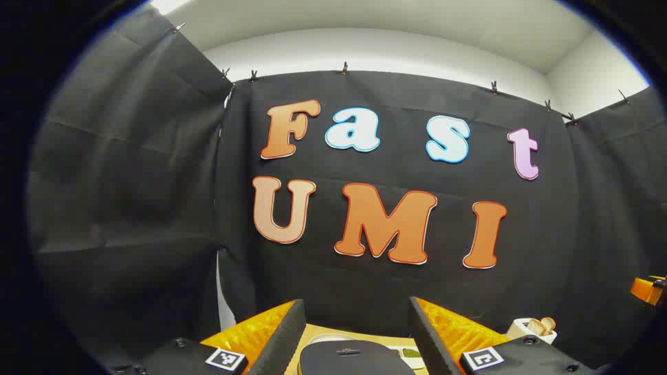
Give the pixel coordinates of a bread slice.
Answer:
[532, 329]

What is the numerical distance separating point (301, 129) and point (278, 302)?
0.936 m

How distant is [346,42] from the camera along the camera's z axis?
1.032 metres

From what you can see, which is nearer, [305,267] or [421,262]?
[421,262]

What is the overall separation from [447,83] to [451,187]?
598mm

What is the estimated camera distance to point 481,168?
0.759m

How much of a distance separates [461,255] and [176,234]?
1186mm

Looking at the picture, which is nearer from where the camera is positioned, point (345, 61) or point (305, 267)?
point (305, 267)

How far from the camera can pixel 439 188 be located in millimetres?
787

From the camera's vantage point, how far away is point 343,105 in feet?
3.109

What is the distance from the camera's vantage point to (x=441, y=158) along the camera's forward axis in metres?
0.805

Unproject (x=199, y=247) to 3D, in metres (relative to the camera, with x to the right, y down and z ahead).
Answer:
(-0.645, 0.302, 0.873)

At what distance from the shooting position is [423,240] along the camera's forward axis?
764 millimetres

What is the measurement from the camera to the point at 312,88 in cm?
100.5

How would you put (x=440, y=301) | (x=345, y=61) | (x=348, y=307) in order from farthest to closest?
(x=345, y=61)
(x=348, y=307)
(x=440, y=301)

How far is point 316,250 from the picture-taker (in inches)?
34.09

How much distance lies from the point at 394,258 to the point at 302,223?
0.407 m

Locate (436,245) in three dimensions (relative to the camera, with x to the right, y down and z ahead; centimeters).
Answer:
(39.6, 24.6, 75.2)
